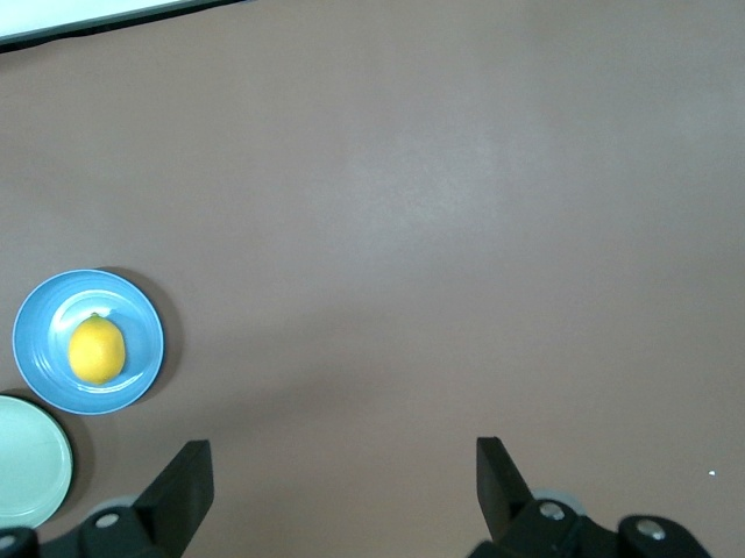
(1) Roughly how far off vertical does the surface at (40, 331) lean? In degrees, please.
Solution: 72 deg.
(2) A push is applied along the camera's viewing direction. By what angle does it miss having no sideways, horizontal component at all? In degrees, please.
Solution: 4 deg.
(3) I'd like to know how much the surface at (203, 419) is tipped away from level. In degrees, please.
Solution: 0 deg.
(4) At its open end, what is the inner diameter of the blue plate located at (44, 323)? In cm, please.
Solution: 18.2 centimetres.
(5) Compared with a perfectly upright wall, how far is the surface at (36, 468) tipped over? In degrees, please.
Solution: 85 deg.
